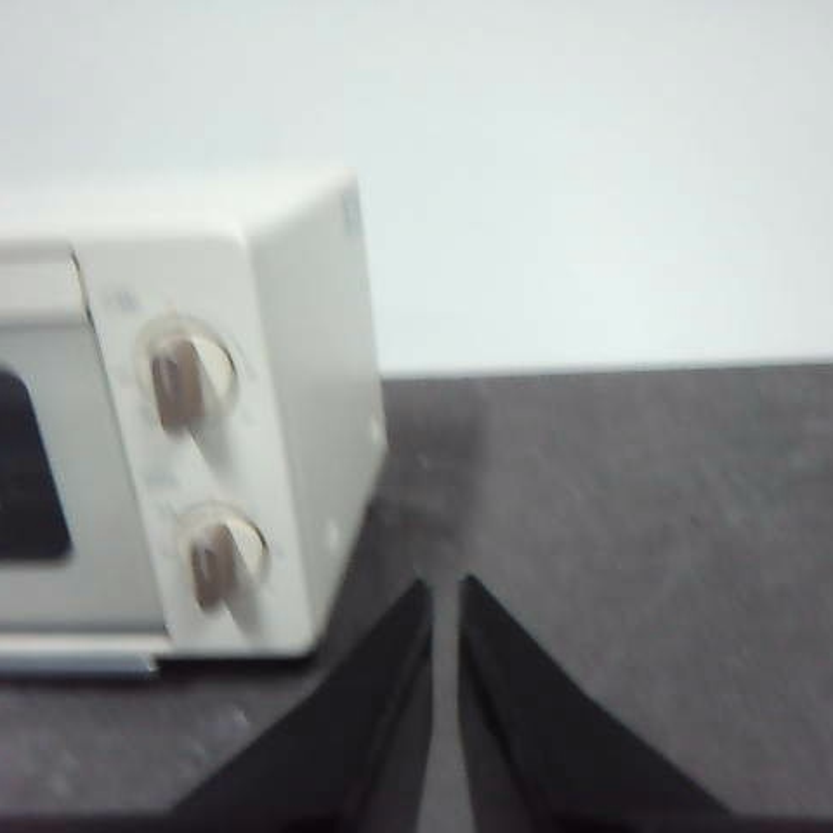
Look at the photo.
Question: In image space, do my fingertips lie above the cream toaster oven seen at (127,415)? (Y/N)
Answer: N

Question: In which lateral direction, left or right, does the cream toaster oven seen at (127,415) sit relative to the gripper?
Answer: left

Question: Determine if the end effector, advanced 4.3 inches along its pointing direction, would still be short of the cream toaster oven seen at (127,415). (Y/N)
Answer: Y

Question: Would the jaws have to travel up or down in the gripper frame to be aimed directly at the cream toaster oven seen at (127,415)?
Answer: down

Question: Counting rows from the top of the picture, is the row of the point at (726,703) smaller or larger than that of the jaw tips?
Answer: larger

